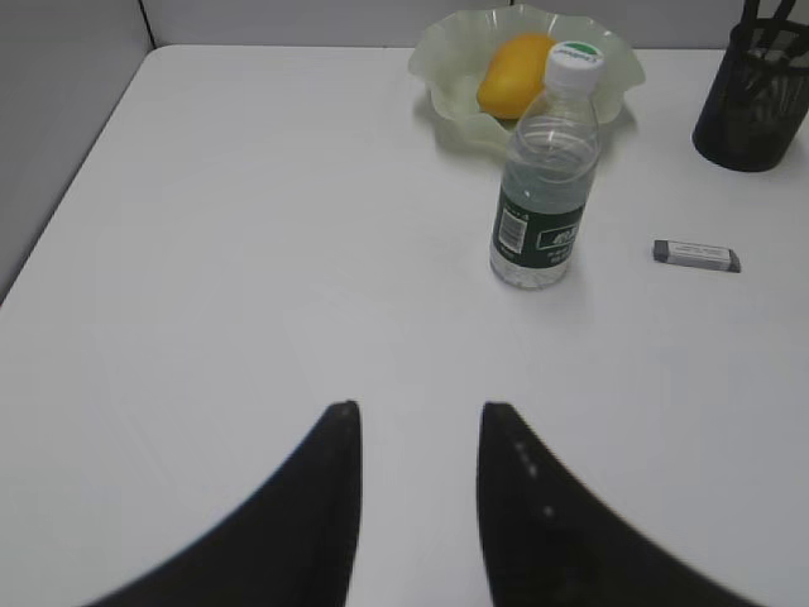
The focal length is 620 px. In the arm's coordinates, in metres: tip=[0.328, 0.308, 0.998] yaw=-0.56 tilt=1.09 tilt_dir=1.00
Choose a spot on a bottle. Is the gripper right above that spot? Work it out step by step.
Bottle: pixel (549, 171)
Where the gripper would land: below the picture
Error right in the picture: about 0.087 m
Error up in the picture: about 0.251 m
Picture right, in the arm's axes = (cos(yaw), sin(yaw)) = (cos(-0.56), sin(-0.56)) = (0.847, -0.531)
Picture up, in the arm's axes = (-sin(yaw), cos(yaw)) = (0.531, 0.847)
Move = error right * picture right + error up * picture up = 0.087 * (0.847, -0.531) + 0.251 * (0.531, 0.847) = (0.207, 0.166) m
Goal = tip + move = (0.328, 0.308) + (0.207, 0.166) = (0.535, 0.474) m
Length of the move = sqrt(0.207^2 + 0.166^2) = 0.265 m
Lined up (within 0.02 m)? 0.265 >= 0.02, so no
